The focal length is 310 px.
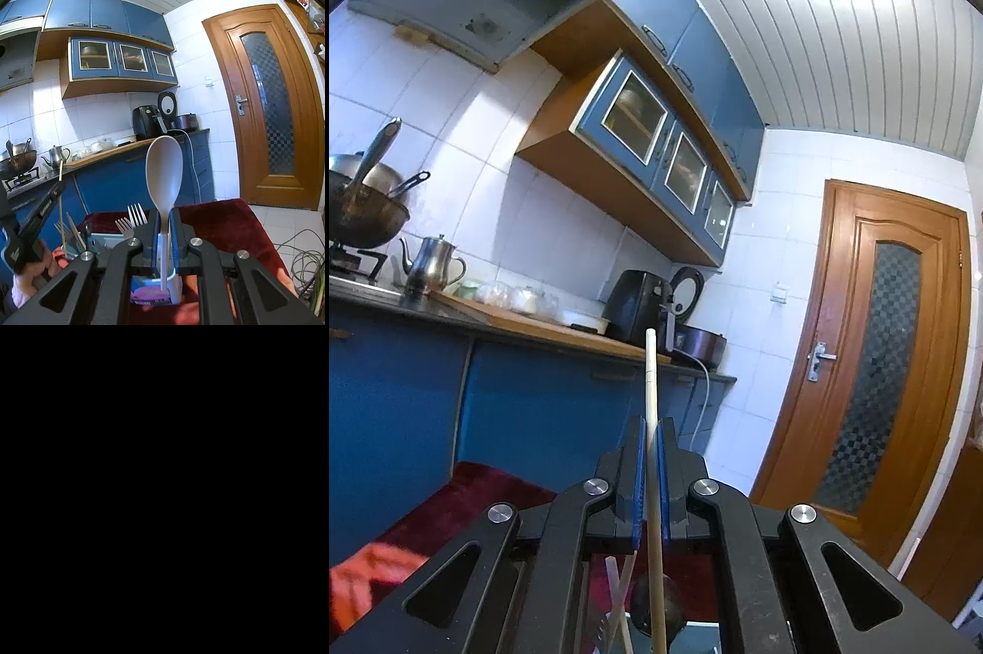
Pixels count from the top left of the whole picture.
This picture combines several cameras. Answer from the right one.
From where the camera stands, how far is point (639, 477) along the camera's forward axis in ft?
0.266

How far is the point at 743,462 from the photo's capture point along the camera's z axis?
4.434 ft

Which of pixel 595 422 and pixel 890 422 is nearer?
pixel 595 422

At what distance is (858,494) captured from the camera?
1.031m

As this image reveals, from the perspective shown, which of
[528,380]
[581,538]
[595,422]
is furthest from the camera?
[595,422]

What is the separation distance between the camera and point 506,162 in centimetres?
84.4

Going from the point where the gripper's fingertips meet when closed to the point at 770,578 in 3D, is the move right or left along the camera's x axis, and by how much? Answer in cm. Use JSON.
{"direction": "right", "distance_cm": 2.4}

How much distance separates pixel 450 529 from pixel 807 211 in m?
1.774

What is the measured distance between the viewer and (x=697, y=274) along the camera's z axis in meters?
1.528

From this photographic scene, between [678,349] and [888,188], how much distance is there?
1424 mm

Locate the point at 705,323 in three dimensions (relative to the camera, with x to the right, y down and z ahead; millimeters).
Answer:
(254, -18, 1603)

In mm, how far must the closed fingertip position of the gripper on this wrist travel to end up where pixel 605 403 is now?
634

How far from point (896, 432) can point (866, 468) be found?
0.212 metres

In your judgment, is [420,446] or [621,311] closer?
[420,446]

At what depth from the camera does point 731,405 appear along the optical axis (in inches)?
57.01

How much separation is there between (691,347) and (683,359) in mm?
93

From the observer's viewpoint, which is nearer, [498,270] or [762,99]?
[498,270]

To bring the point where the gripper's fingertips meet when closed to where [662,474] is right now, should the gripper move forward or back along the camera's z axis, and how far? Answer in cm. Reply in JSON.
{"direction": "back", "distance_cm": 4.3}

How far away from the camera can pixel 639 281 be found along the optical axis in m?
1.130

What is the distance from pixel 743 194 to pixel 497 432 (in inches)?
61.88

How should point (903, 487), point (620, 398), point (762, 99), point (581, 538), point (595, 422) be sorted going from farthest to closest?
point (762, 99), point (903, 487), point (620, 398), point (595, 422), point (581, 538)

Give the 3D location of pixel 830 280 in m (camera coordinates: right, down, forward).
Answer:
(0.817, -0.227, 1.293)

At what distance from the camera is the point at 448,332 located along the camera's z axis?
38.9cm

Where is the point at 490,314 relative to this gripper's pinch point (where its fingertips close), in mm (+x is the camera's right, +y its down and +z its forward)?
(-260, -64, 316)

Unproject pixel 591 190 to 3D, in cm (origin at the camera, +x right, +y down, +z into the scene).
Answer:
(-23.6, -51.1, 106.9)

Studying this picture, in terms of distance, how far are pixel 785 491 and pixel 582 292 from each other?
1267 millimetres

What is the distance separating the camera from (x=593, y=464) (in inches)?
29.12
